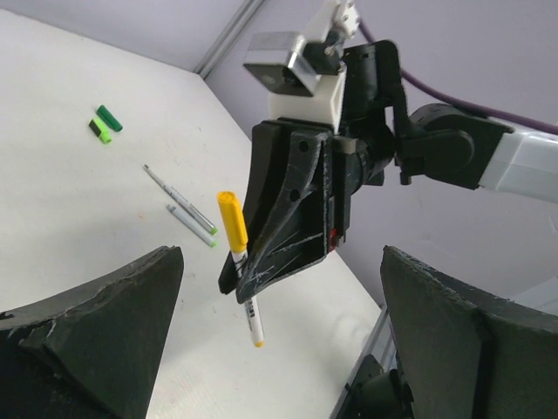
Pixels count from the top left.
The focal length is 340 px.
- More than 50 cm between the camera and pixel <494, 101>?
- Yes.
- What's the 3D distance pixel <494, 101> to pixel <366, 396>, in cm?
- Approximately 55.1 cm.
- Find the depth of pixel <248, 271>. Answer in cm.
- Approximately 22.7 cm.
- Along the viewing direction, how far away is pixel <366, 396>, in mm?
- Approximately 455 mm.
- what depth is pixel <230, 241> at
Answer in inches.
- Approximately 8.7 in.
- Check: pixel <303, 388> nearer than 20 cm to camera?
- No.
